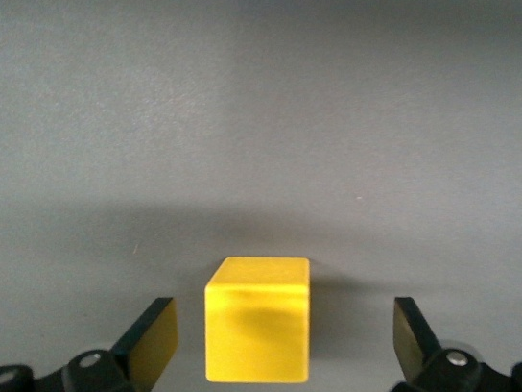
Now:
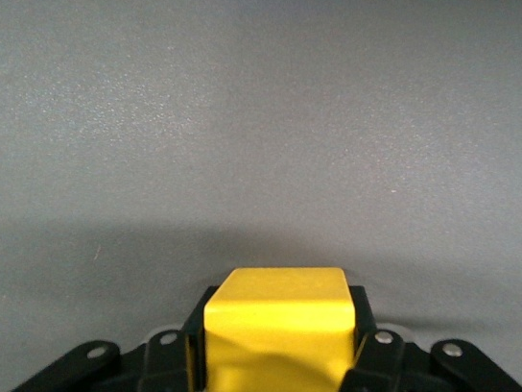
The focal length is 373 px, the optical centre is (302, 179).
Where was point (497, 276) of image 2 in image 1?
[440, 260]
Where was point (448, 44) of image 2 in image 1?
[403, 80]
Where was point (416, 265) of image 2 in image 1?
[378, 253]
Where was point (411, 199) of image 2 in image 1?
[373, 203]
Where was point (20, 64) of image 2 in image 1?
[68, 105]
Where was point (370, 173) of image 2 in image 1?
[342, 184]
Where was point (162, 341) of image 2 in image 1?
on the gripper
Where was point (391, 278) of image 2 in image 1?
[358, 263]
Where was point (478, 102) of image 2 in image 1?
[426, 126]
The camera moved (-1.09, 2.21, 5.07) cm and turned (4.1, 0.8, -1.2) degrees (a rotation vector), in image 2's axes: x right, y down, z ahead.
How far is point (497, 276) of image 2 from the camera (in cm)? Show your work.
In image 1: (440, 260)
Lens distortion: small
With the camera's turn undone = (440, 260) rotated by (-4.1, -0.8, 1.2) degrees = (435, 291)
Parallax in x = 435 - 497 = -62 px
Pixels from centre = 435 - 302 = 133 px
Depth = (focal length * move right - pixels from centre * move ahead) / parallax = (373 * (-1.09) - 133 * 5.07) / (-62) = (-406.57 - 674.31) / (-62) = -1080.88 / (-62) = 17.4 cm
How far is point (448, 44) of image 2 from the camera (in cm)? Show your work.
In image 1: (403, 80)
Lens distortion: small
With the camera's turn undone = (403, 80) rotated by (-4.1, -0.8, 1.2) degrees = (398, 110)
Parallax in y = 110 - 44 = 66 px
Pixels from centre = 110 - 179 = -69 px
Depth = (focal length * move down - pixels from centre * move ahead) / parallax = (373 * 2.21 - (-69) * 5.07) / 66 = (824.33 - (-349.83)) / 66 = 1174.16 / 66 = 17.8 cm
